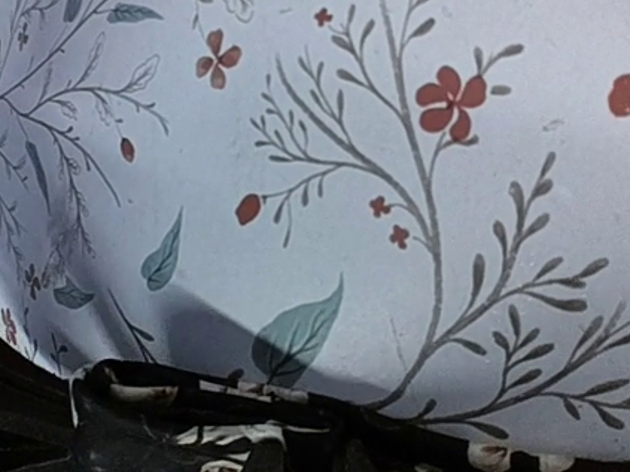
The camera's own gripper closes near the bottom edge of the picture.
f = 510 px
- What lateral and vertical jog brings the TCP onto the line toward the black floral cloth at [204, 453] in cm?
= left: 2.1, up: 0.3
